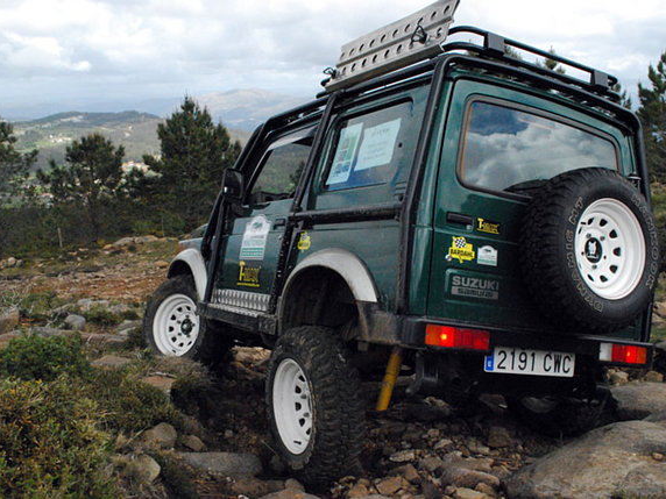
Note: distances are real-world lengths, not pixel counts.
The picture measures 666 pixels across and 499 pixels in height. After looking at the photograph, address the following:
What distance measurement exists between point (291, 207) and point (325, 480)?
5.58 ft

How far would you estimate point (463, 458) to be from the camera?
385 cm

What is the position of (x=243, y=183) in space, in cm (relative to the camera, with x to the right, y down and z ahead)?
(-73, -55, 529)

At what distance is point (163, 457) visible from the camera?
11.0ft

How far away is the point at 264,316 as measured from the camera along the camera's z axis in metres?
4.17

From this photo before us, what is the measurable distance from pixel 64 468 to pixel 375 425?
2429 millimetres

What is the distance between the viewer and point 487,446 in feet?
13.9

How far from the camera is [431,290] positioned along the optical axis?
3018mm

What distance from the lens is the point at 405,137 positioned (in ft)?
11.2

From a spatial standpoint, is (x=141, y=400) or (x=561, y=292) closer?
(x=561, y=292)

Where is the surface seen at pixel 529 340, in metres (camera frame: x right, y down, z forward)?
(0.98, 0.45, 3.17)

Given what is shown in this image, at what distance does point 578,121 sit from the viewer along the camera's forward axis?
3736mm

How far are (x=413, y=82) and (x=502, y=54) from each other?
0.49m

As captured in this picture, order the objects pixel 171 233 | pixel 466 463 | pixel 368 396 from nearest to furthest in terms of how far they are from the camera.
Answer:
pixel 466 463
pixel 368 396
pixel 171 233

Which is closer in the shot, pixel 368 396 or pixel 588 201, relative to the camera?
pixel 588 201

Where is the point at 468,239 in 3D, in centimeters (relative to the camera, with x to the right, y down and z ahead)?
(67, -5, 312)

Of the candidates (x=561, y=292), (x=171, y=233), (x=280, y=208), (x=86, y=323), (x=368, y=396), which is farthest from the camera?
(x=171, y=233)

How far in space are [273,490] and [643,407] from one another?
2.59 m

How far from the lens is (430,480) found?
346cm

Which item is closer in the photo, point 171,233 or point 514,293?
point 514,293

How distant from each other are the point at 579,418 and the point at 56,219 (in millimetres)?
33305

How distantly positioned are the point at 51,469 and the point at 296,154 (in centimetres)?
277

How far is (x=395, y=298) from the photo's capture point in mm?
3044
